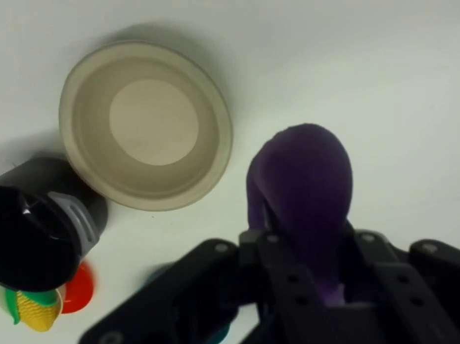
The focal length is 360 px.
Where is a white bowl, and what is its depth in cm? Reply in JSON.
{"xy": [145, 123], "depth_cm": 35.5}
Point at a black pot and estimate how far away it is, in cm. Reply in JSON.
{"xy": [17, 237], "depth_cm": 36.3}
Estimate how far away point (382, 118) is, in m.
0.344
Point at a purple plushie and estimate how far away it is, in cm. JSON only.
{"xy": [304, 172], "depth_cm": 14.9}
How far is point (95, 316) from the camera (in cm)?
46.5
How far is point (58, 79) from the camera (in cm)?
34.0
